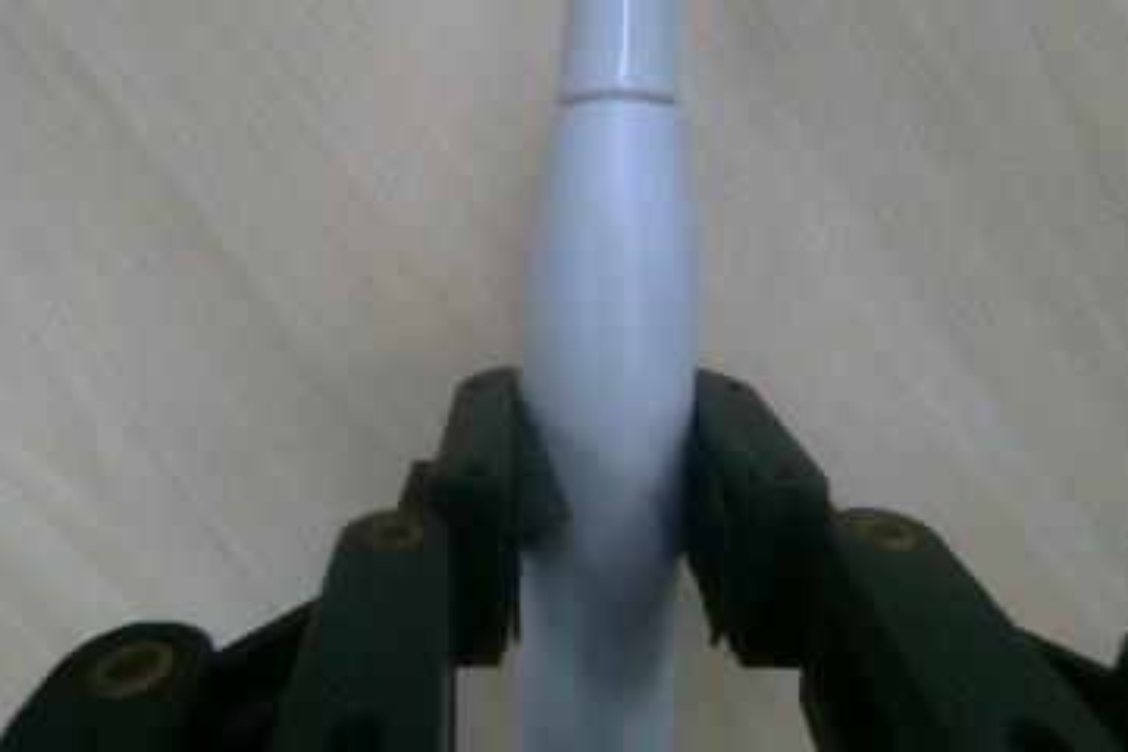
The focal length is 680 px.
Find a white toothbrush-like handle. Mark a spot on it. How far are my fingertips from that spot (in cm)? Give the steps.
Where the fingertips would meet: at (588, 415), depth ≈ 11.2 cm
White toothbrush-like handle: at (609, 377), depth ≈ 8.3 cm
Forward = object depth − fingertip depth = 8.3 − 11.2 = -2.9 cm
Right of the fingertips ≈ 0.0 cm
Down from the fingertips ≈ -0.6 cm
Total distance = √(forward² + right² + down²) = √((-2.9)² + 0.0² + (-0.6)²) = 3.0 cm
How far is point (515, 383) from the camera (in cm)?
9.5
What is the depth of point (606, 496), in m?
0.084
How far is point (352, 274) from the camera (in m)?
0.129
